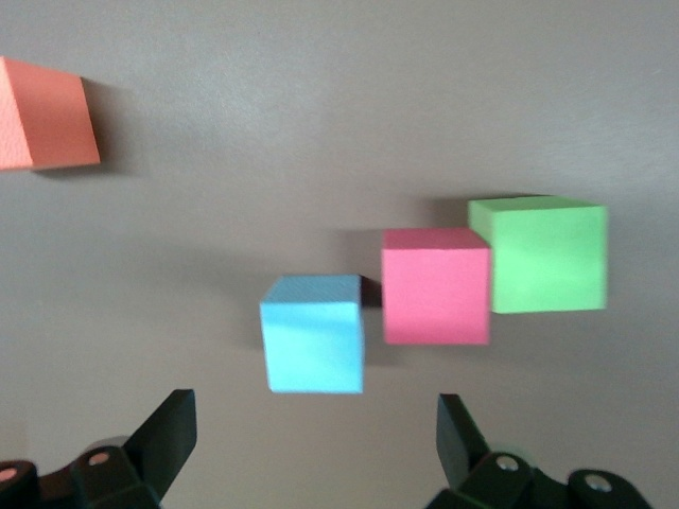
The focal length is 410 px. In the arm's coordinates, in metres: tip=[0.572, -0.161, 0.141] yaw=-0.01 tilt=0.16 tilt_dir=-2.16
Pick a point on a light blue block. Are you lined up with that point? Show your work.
Light blue block: at (312, 323)
Where the gripper would land: (338, 328)
Error right in the picture ~ -0.016 m
Error up in the picture ~ 0.003 m
Picture right, in the arm's axes = (cos(yaw), sin(yaw)) = (cos(-0.01), sin(-0.01)) = (1.000, -0.010)
Picture up, in the arm's axes = (-sin(yaw), cos(yaw)) = (0.010, 1.000)
Move = error right * picture right + error up * picture up = -0.016 * (1.000, -0.010) + 0.003 * (0.010, 1.000) = (-0.016, 0.003) m
New position = tip + move = (0.572, -0.161) + (-0.016, 0.003) = (0.556, -0.158) m
Distance to move = sqrt((-0.016)**2 + 0.003**2) = 0.016 m
Lined up (within 0.02 m)? 0.016 < 0.02, so yes
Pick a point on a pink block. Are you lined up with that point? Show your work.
Pink block: at (435, 267)
Where the gripper would land: (338, 328)
Error right in the picture ~ 0.057 m
Error up in the picture ~ 0.039 m
Picture right, in the arm's axes = (cos(yaw), sin(yaw)) = (cos(-0.01), sin(-0.01)) = (1.000, -0.010)
Picture up, in the arm's axes = (-sin(yaw), cos(yaw)) = (0.010, 1.000)
Move = error right * picture right + error up * picture up = 0.057 * (1.000, -0.010) + 0.039 * (0.010, 1.000) = (0.057, 0.038) m
New position = tip + move = (0.572, -0.161) + (0.057, 0.038) = (0.629, -0.123) m
Distance to move = sqrt(0.057**2 + 0.038**2) = 0.069 m
Lined up (within 0.02 m)? 0.069 >= 0.02, so no
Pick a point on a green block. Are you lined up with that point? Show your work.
Green block: at (545, 239)
Where the gripper would land: (338, 328)
Error right in the picture ~ 0.116 m
Error up in the picture ~ 0.055 m
Picture right, in the arm's axes = (cos(yaw), sin(yaw)) = (cos(-0.01), sin(-0.01)) = (1.000, -0.010)
Picture up, in the arm's axes = (-sin(yaw), cos(yaw)) = (0.010, 1.000)
Move = error right * picture right + error up * picture up = 0.116 * (1.000, -0.010) + 0.055 * (0.010, 1.000) = (0.117, 0.054) m
New position = tip + move = (0.572, -0.161) + (0.117, 0.054) = (0.689, -0.107) m
Distance to move = sqrt(0.117**2 + 0.054**2) = 0.129 m
Lined up (within 0.02 m)? 0.129 >= 0.02, so no
